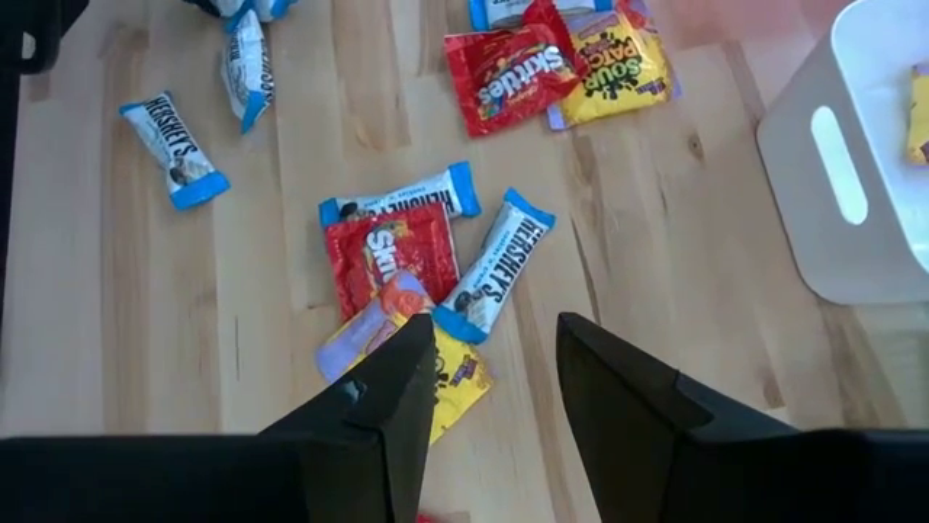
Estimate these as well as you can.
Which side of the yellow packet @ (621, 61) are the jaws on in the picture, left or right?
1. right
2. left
2
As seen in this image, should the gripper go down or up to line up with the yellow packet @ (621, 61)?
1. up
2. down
1
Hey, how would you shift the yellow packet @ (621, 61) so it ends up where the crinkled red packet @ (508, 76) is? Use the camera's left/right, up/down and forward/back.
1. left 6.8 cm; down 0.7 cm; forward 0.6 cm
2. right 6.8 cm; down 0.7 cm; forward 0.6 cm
1
